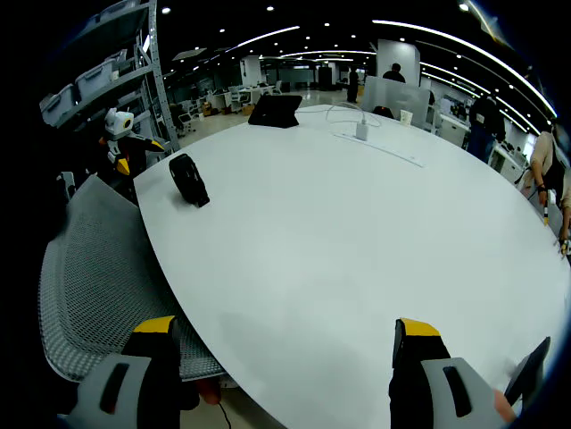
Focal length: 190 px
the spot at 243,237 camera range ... 26.3 cm
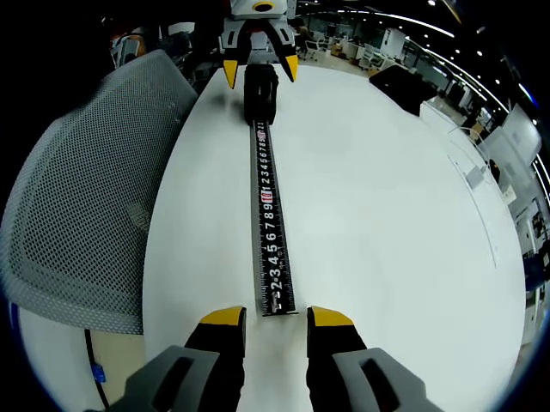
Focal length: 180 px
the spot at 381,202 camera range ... 19.2 cm
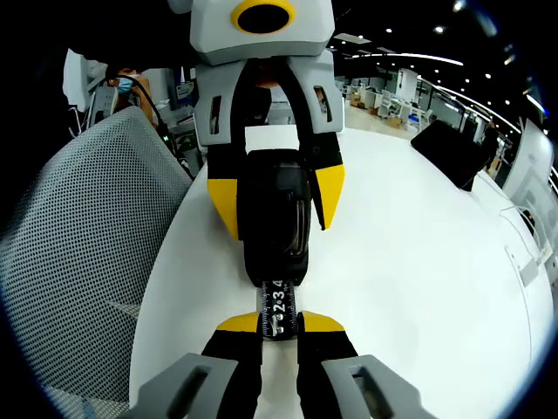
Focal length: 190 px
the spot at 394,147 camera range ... 36.6 cm
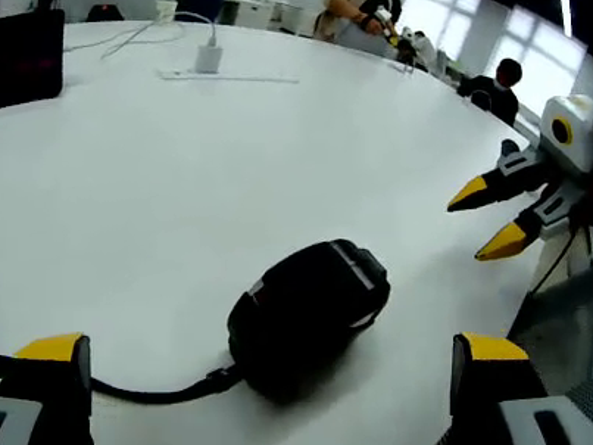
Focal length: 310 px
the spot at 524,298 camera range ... 31.4 cm
